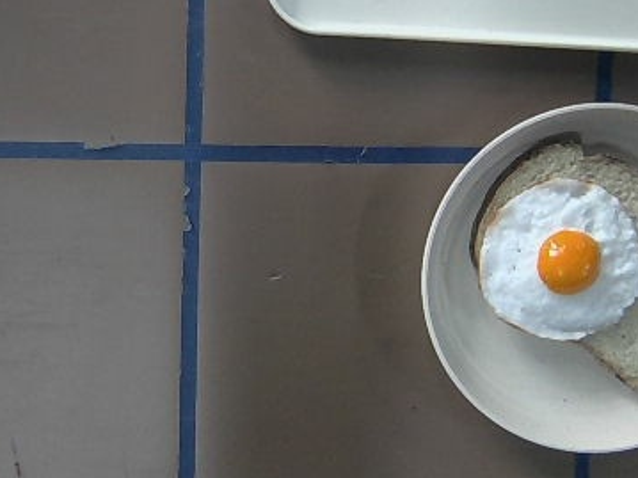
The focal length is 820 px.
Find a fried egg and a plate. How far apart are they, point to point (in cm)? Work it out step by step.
Fried egg: pixel (558, 256), depth ≈ 45.4 cm
Plate: pixel (546, 390), depth ≈ 49.0 cm
Gap in the image plane ≈ 8.0 cm
Depth gap = 49.0 - 45.4 = 3.6 cm
Straight-line distance = sqrt(gap in the image plane^2 + depth gap^2) = sqrt(8.0^2 + 3.6^2) = 8.8 cm
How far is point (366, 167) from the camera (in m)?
0.488
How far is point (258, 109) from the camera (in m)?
0.486
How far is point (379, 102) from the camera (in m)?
0.485
